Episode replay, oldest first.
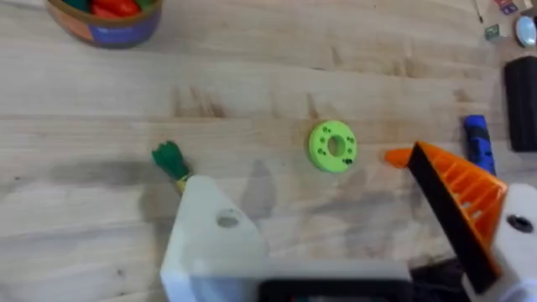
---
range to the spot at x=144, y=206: 40.1 centimeters
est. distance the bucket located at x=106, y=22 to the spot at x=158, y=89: 11.4 centimeters
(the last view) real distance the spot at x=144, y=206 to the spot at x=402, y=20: 66.9 centimeters
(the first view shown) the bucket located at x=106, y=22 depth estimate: 33.9 centimeters
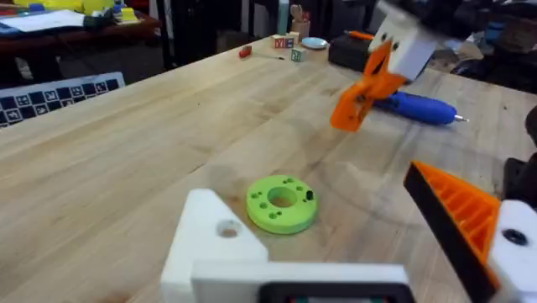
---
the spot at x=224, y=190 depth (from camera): 41.3 centimeters
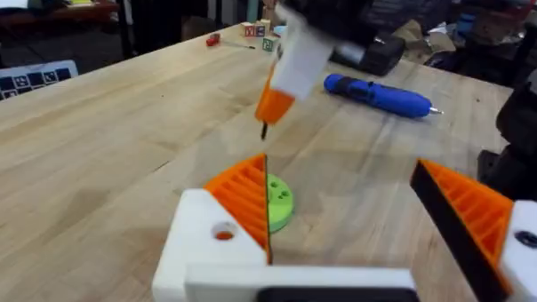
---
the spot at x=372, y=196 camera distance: 43.1 centimeters
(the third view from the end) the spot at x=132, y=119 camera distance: 41.4 centimeters
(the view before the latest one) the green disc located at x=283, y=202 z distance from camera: 39.7 centimeters
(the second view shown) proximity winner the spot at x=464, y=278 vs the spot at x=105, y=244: the spot at x=464, y=278
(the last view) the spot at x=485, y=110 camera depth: 70.1 centimeters
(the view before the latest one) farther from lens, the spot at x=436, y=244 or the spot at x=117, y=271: the spot at x=436, y=244
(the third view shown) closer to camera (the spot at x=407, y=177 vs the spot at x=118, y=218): the spot at x=118, y=218
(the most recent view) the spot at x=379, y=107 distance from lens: 63.2 centimeters
